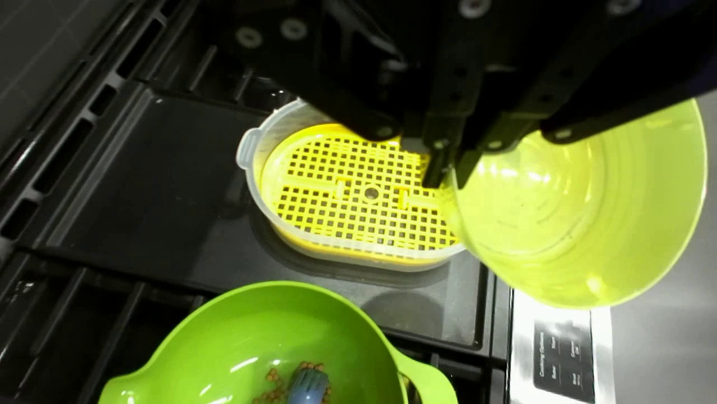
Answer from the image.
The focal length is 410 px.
The estimated depth of the point at x=473, y=269 from the camera is 35.6 centimeters.
Measured point to point, the point at x=473, y=269 and the point at x=40, y=273 are 35.7 centimeters apart.
The point at x=227, y=164 lies at roughly 39.0 centimeters from the camera.
The point at x=40, y=273 has a depth from the camera of 33.2 centimeters.
